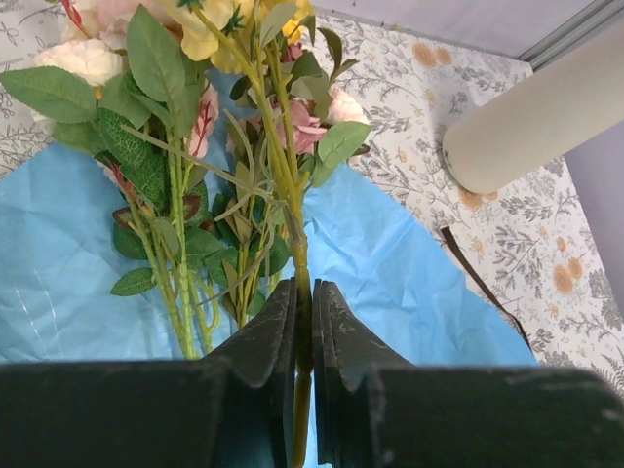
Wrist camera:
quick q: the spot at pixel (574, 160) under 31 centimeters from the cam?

No.

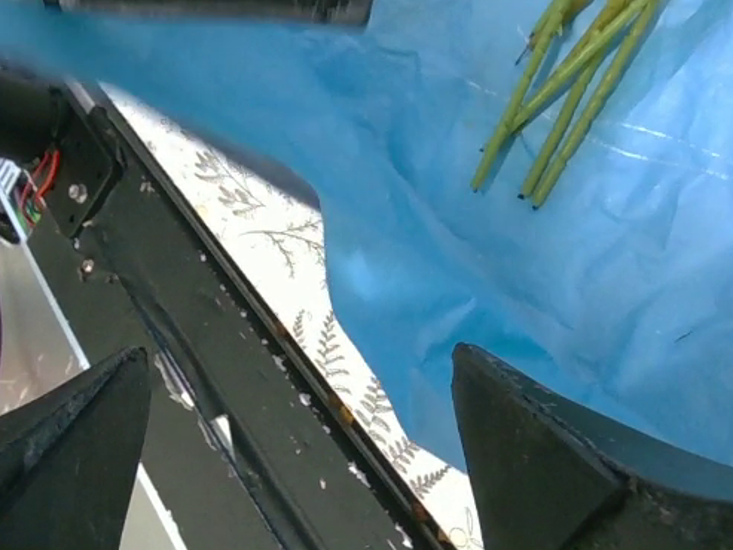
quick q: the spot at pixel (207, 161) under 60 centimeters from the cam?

Yes.

